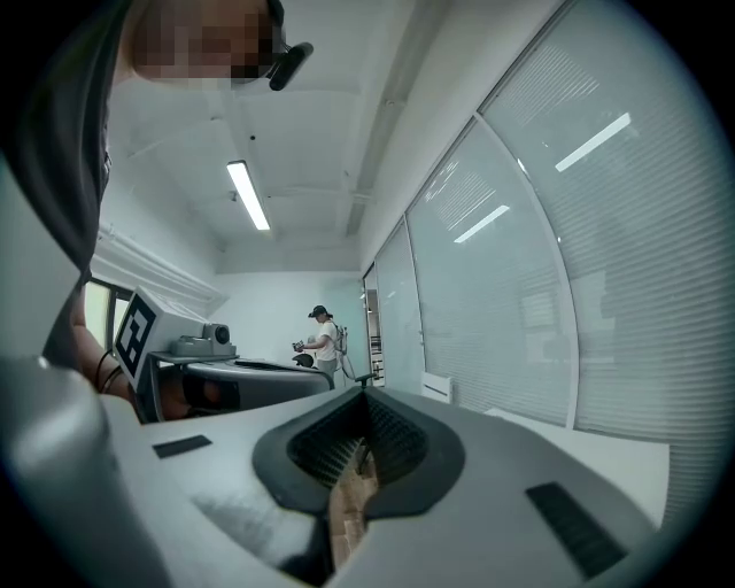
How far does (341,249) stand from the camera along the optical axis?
3.693 meters

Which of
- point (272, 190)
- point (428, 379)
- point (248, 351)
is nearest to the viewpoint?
point (428, 379)

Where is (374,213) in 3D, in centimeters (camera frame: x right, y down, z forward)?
(9.7, -131.6, 251.7)

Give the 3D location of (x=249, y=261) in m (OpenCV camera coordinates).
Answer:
(-2.437, -0.761, 3.123)

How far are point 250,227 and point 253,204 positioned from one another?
4.863 ft

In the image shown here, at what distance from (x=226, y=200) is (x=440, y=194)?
3.056 meters

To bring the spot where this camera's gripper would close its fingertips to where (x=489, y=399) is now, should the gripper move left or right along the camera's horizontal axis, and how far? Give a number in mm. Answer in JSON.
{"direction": "right", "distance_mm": 641}

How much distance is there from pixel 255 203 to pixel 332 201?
140.0 cm

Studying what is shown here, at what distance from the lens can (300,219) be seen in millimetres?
3102

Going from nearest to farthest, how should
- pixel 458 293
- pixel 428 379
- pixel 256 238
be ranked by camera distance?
pixel 458 293 → pixel 428 379 → pixel 256 238

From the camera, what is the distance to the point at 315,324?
3.158 metres

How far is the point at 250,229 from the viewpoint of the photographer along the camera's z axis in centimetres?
292.8

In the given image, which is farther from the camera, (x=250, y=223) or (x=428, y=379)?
(x=250, y=223)

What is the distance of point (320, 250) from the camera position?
3.561 metres

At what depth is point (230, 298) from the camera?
9.369ft

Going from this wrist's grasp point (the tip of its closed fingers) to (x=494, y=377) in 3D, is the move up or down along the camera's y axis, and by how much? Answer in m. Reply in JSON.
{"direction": "down", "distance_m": 0.346}

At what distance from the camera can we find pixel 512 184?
0.571 metres

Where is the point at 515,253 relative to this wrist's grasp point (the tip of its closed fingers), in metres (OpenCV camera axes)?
(0.659, -0.255, 0.522)

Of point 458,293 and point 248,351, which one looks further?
point 248,351

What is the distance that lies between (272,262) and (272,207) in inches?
43.62

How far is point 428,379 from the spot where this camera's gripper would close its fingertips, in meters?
1.358

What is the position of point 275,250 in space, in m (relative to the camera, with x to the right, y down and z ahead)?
(-1.955, -0.991, 3.311)

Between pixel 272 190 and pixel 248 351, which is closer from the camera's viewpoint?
pixel 272 190

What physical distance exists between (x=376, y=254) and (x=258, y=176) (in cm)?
207.2

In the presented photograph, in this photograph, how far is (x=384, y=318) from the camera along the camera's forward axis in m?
2.298

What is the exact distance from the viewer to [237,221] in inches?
102.95

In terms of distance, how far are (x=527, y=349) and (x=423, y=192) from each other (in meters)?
1.354
